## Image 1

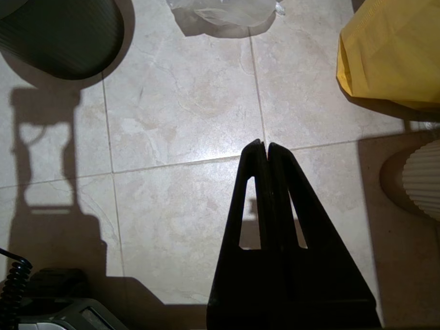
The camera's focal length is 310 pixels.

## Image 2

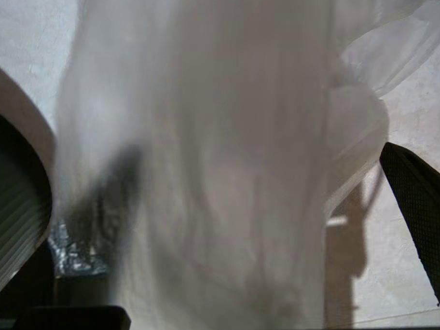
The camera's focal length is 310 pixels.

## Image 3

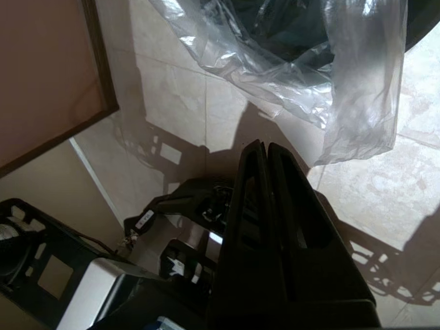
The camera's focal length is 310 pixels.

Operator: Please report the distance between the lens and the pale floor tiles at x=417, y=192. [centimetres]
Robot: approx. 58.5 centimeters
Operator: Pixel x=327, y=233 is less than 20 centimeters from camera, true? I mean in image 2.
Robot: no
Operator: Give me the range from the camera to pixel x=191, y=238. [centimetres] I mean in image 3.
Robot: approx. 63.5 centimeters
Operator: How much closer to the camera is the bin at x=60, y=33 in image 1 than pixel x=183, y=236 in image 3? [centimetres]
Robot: 16.6 centimeters
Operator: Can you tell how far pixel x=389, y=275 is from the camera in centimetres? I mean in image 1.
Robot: approx. 57.3 centimeters
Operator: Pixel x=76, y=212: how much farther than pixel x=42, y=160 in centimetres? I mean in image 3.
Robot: approx. 19.4 centimeters
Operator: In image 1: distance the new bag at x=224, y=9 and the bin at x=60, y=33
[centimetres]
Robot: approx. 30.2 centimeters
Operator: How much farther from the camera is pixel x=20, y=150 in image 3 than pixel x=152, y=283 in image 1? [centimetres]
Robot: 12.8 centimeters
